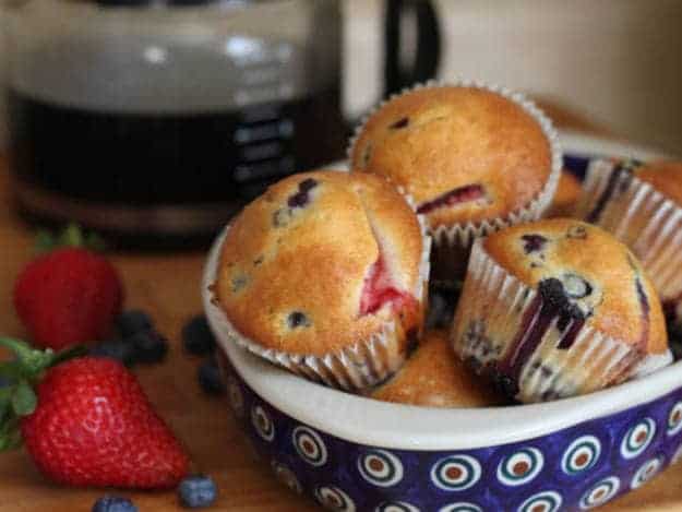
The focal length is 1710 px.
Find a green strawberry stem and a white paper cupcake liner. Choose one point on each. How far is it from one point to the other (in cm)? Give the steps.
Green strawberry stem: pixel (69, 239), depth ≈ 64.5 cm
White paper cupcake liner: pixel (332, 364), depth ≈ 50.2 cm
Gap in the image plane ≈ 10.7 cm
Depth gap = 64.5 - 50.2 = 14.3 cm
Straight-line distance = √(gap in the image plane² + depth gap²) = √(10.7² + 14.3²) = 17.9 cm
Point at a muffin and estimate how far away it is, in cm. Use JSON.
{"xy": [326, 276], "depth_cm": 50.0}
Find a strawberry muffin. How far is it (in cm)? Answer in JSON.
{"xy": [558, 312], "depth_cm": 49.7}
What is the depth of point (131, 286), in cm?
67.3
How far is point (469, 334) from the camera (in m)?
0.518
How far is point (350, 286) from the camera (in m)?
0.500
